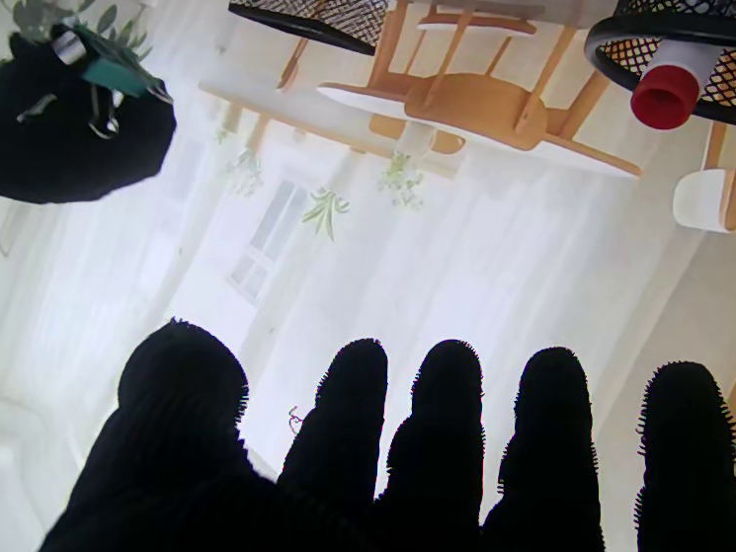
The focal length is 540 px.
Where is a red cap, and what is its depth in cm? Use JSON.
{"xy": [664, 96], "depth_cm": 12.7}
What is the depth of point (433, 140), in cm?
54.7
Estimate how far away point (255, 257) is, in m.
0.674
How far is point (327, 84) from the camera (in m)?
0.669
